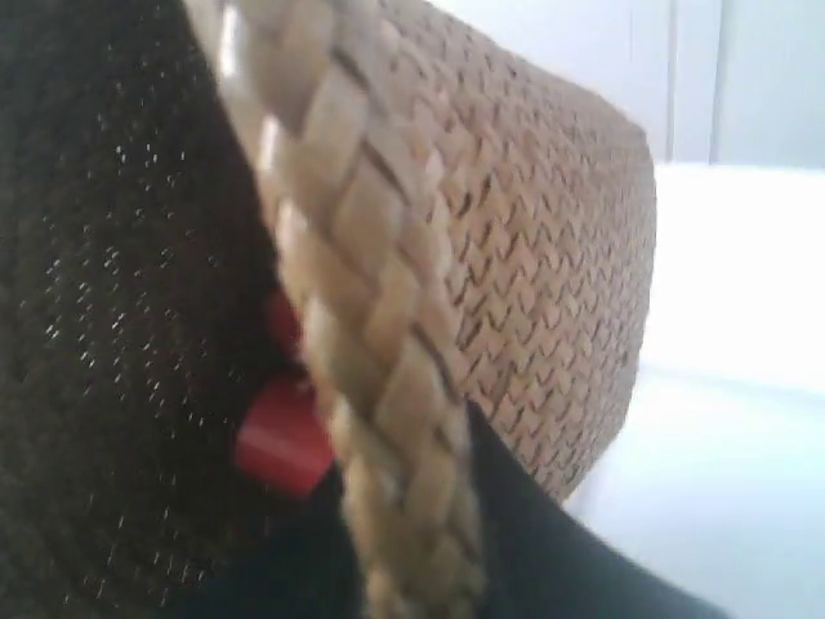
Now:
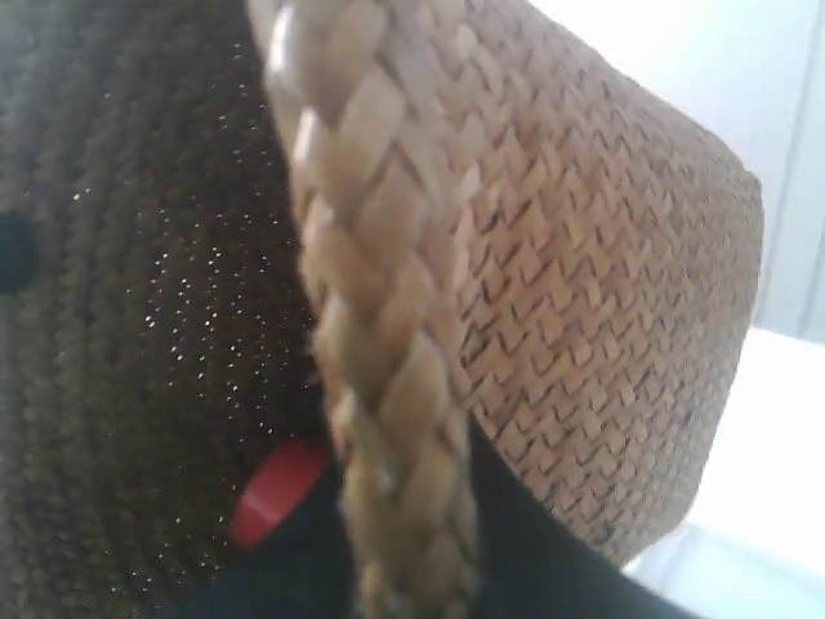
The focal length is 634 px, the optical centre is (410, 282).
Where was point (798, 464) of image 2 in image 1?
[738, 325]
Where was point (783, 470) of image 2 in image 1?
[722, 333]
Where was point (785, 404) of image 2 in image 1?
[719, 265]
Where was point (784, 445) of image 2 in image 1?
[721, 308]
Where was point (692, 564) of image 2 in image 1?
[637, 448]
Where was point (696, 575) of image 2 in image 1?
[642, 460]
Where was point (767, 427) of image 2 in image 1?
[702, 292]
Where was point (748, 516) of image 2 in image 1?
[690, 388]
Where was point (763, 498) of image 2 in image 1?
[705, 366]
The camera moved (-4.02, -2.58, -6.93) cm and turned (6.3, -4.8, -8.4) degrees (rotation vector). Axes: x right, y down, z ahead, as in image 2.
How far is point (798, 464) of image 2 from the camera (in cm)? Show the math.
Same point in image 1: (738, 325)
Lens distortion: small
Corrected for the turn = (738, 325) rotated by (-6.3, 4.8, 8.4) degrees = (799, 455)
Parallax in y = 455 - 464 = -9 px, too small to triangulate
Depth ≈ 51.6 cm
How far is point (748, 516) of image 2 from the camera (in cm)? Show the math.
Same point in image 1: (690, 388)
Lens distortion: small
Corrected for the turn = (690, 388) rotated by (-6.3, 4.8, 8.4) degrees = (740, 514)
Parallax in x = 740 - 748 = -8 px, too small to triangulate
Depth ≈ 48.4 cm
